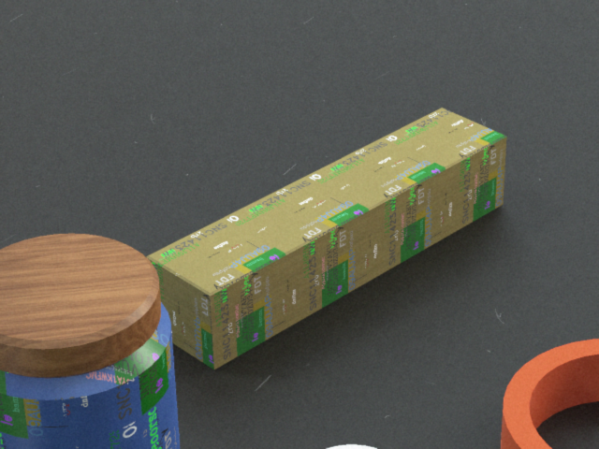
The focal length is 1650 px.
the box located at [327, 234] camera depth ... 705 millimeters
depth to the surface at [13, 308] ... 533 millimeters
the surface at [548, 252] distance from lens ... 759 millimeters
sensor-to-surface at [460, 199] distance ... 766 millimeters
